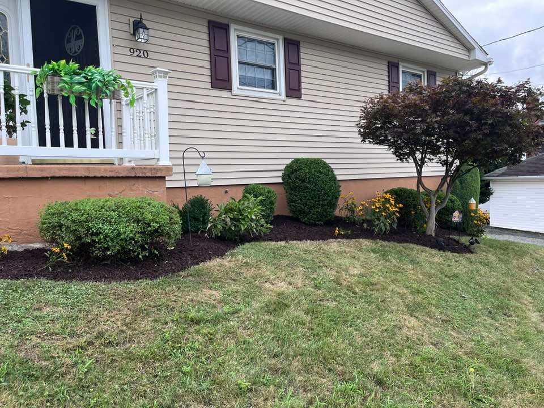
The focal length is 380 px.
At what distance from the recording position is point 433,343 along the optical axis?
3443mm

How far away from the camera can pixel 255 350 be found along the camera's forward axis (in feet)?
8.98

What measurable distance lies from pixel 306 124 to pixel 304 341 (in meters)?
5.54

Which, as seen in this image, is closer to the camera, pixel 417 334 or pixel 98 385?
pixel 98 385

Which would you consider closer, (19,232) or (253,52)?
(19,232)

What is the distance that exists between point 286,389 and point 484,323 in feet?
9.08

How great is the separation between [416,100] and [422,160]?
4.11 ft

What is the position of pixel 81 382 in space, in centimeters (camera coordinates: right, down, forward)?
(-109, 103, 220)

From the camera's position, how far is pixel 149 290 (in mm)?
3256

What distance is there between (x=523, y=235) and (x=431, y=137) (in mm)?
11418

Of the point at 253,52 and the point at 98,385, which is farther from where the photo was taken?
the point at 253,52

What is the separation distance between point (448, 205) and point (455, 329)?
5333 mm

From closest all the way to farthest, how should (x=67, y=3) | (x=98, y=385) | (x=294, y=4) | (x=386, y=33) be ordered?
(x=98, y=385), (x=67, y=3), (x=294, y=4), (x=386, y=33)

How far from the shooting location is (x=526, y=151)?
634 centimetres

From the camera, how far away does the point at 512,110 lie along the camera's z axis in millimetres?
5734

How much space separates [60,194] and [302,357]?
3122 mm

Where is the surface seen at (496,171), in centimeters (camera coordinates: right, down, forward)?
(1035, -150, 1767)

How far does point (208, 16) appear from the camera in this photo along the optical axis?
21.0 ft

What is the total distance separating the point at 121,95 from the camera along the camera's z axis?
4.39 m

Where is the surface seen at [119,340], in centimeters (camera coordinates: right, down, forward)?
(-102, 92, 257)

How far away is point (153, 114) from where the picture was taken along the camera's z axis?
16.0 ft

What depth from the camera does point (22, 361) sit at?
2.27m

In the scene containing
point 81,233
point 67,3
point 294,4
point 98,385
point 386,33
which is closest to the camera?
point 98,385
